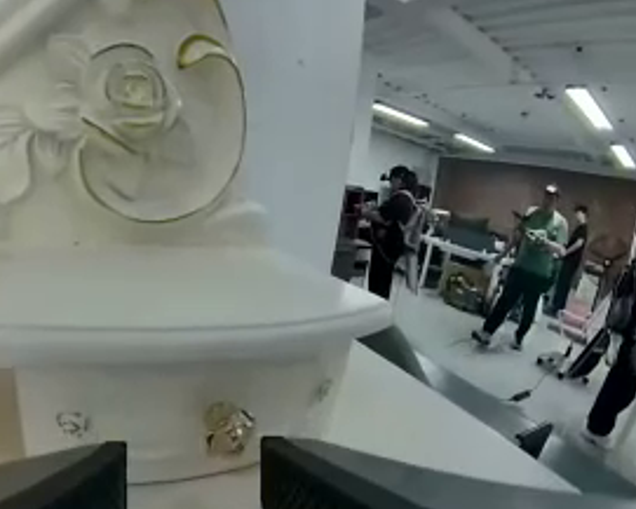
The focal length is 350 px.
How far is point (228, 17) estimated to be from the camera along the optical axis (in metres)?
0.252

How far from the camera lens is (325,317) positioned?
0.496ft

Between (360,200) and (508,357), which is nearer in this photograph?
(508,357)

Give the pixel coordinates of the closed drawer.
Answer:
(146, 425)

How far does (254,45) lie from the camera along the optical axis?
0.271 meters

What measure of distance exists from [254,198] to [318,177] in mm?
73

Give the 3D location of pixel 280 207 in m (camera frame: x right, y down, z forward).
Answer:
(-0.032, -0.042, 0.318)

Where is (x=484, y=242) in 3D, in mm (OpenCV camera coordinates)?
(2326, -171, 5109)

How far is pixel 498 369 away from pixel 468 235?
96.93 inches

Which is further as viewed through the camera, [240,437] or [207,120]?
[207,120]

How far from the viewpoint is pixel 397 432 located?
235 millimetres

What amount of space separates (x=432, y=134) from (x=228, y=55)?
546.8 centimetres

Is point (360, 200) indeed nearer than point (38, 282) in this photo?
No

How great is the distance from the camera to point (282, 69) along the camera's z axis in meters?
0.293

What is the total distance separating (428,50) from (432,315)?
2.857 metres

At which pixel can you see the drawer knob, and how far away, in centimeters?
[226, 432], 14.5 centimeters

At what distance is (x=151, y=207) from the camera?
0.207 m

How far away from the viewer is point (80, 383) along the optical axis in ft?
0.344

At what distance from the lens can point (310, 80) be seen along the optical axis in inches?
12.42
